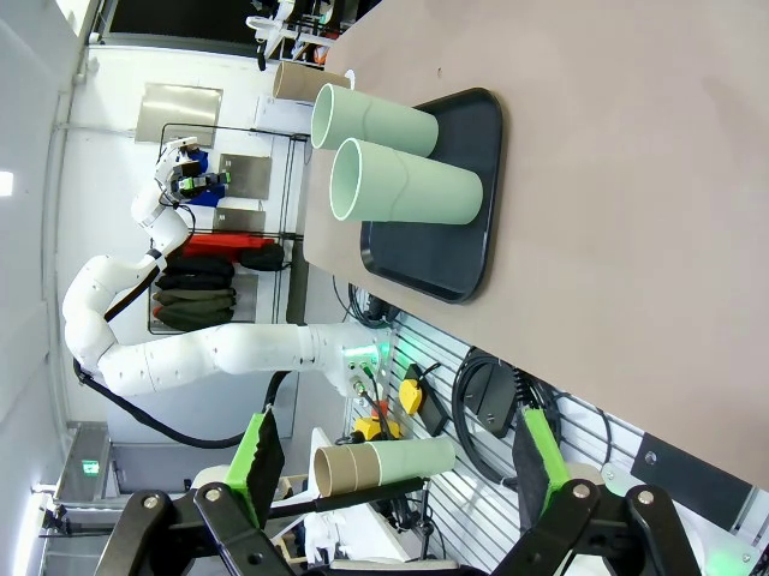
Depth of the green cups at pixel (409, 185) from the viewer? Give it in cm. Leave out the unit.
43.5
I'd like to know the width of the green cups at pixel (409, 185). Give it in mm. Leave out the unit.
74
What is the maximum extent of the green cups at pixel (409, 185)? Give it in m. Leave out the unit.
0.172
